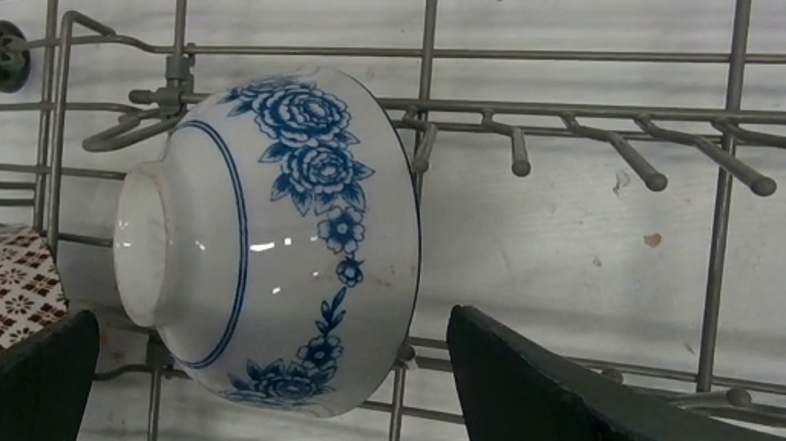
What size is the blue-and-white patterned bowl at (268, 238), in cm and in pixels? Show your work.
Real size ≈ 9.5 cm
Edges: (266, 78), (266, 406)
Size in the image = 406 − 78 = 328 px
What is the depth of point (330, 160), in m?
0.153
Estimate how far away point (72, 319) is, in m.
0.134
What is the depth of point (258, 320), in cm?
15.3
